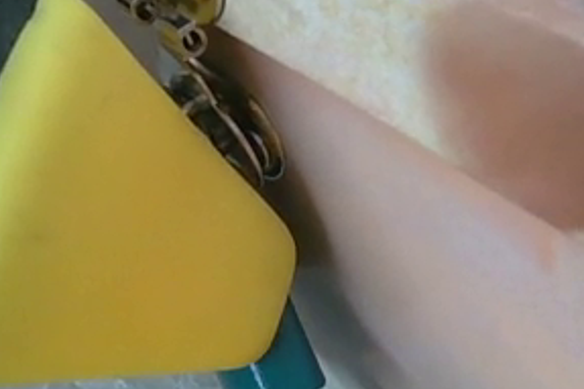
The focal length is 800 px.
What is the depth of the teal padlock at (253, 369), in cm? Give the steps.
Physical size ≈ 1.1 cm
Edge pixels: (222, 383), (310, 346)
Size in pixels = √((310 - 222)² + (383 - 346)²) = 95 px
Distance = focal length × physical size / size in pixels = 800 × 1.1 / 95 = 9.3 cm
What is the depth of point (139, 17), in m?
0.097
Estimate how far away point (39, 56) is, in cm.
6.5
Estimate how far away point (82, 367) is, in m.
0.069
